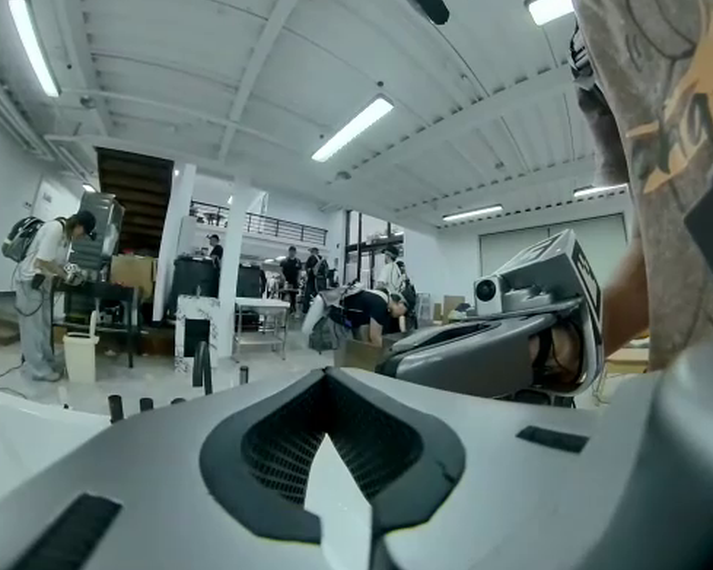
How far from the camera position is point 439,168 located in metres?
2.995

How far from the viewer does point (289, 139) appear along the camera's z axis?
2.351 metres

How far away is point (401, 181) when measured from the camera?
349.7 centimetres

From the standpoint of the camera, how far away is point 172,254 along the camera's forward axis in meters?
2.811

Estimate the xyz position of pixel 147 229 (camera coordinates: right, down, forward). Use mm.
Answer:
(-3843, -932, 2953)

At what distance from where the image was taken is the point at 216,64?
1.119 m

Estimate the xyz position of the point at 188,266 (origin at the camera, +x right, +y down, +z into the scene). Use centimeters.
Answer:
(-231.3, -21.2, 254.3)

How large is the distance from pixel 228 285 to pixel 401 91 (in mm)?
3009

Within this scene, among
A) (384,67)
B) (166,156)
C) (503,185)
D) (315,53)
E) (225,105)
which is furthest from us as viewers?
(503,185)

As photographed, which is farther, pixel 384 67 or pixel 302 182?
pixel 302 182

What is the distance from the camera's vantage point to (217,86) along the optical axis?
136.7cm

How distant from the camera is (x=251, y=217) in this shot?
452.6 centimetres

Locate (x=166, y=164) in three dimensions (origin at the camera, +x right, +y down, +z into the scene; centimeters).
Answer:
(-286.7, -179.4, 231.8)

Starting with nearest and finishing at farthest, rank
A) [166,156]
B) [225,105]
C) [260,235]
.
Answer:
[225,105] < [166,156] < [260,235]

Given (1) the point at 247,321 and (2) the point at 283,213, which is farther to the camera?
(2) the point at 283,213

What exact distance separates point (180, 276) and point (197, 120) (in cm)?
207.7

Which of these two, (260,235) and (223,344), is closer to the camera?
(223,344)

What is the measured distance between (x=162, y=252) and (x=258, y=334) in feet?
5.963

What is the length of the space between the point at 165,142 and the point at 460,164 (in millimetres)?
4166

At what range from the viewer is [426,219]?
5.308 m

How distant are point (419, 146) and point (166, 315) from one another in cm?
399.6

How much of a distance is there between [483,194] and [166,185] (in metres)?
5.476

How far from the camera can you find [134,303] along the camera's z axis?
1.817 metres
